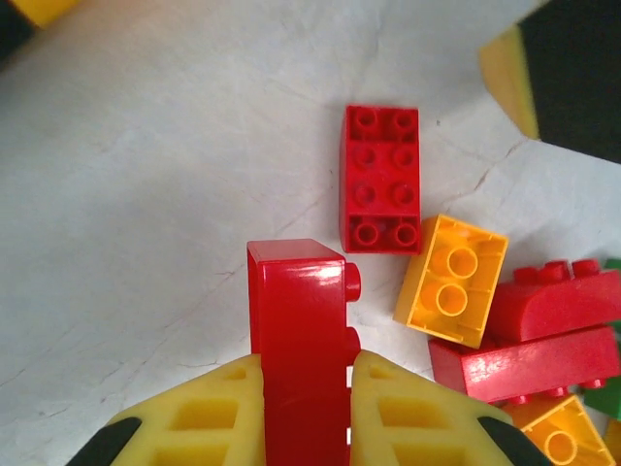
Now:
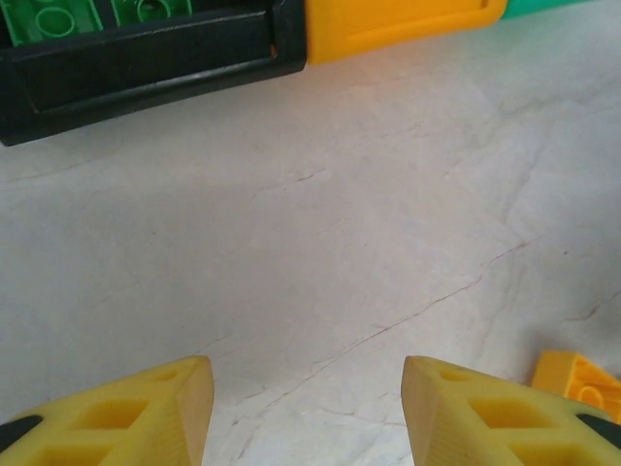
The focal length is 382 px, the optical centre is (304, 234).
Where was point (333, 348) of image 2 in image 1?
[180, 308]
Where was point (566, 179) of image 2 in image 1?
[428, 31]
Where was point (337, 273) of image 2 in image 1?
[166, 234]
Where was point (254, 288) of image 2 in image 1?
[86, 276]
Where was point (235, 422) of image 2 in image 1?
[102, 399]
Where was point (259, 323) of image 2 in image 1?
[100, 307]
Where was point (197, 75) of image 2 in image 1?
out of view
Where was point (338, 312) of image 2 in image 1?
[176, 272]
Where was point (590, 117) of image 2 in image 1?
out of view
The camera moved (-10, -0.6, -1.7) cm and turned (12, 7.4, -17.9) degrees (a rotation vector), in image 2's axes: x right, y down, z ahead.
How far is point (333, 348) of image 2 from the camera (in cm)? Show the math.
Same point in image 1: (180, 308)
Lens distortion: small
Without the rotation = (180, 308) rotated by (-12, -7.4, 17.9) degrees = (82, 345)
Disparity in x = 82 - 333 = -251 px
Pixels from centre = 82 - 304 = -222 px
Depth = (focal length * move right - pixels from centre * move ahead) / disparity = (382 * (-10) - (-222) * (-1.7)) / (-251) = (-3820 - 377.4) / (-251) = -4197.4 / (-251) = 16.7 cm
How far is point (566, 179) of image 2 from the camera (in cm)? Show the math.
Same point in image 1: (428, 31)
Lens distortion: small
Without the rotation = (428, 31) rotated by (-12, -7.4, 17.9) degrees = (407, 163)
Disparity in x = 407 - 566 = -159 px
Pixels from centre = 407 - 304 = 103 px
Depth = (focal length * move right - pixels from centre * move ahead) / disparity = (382 * (-10) - 103 * (-1.7)) / (-159) = (-3820 - (-175.1)) / (-159) = -3644.9 / (-159) = 22.9 cm
